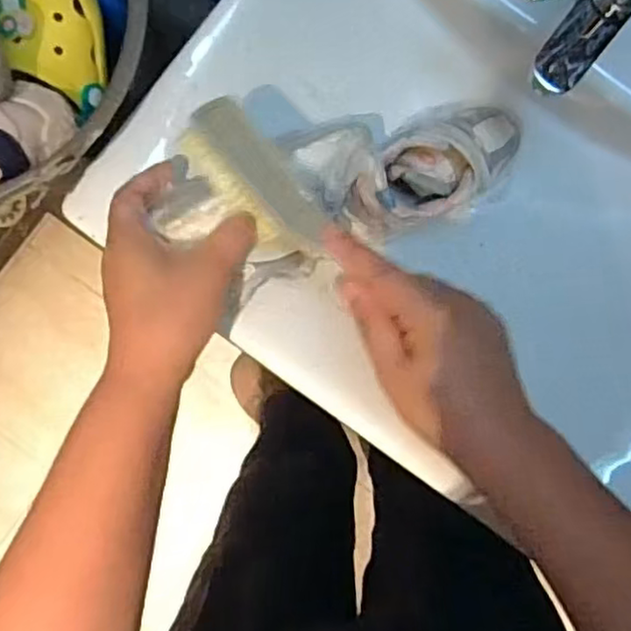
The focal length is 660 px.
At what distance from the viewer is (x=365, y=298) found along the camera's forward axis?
1.260 ft

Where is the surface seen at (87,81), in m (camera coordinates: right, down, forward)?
(-0.172, -0.180, 0.500)

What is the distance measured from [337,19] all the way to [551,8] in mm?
168

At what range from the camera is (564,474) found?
0.361m

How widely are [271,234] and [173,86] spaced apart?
6.03 inches

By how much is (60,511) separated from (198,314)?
112 millimetres

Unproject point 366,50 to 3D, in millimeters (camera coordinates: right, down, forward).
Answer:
(42, -219, 513)

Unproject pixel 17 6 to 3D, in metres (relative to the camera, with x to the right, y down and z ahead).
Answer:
(-0.212, -0.224, 0.469)

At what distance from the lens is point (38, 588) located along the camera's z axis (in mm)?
338

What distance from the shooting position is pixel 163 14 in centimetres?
58.4

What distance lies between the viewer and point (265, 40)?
491mm

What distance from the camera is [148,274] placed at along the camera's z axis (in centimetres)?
38.9

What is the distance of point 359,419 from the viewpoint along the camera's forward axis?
0.491 m

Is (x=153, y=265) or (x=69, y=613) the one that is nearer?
(x=69, y=613)

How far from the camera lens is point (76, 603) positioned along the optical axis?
13.53 inches

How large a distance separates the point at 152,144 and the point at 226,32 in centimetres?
9.9

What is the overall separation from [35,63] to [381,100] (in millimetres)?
263

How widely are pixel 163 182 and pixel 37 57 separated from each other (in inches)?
5.66

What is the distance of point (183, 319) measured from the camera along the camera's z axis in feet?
1.251
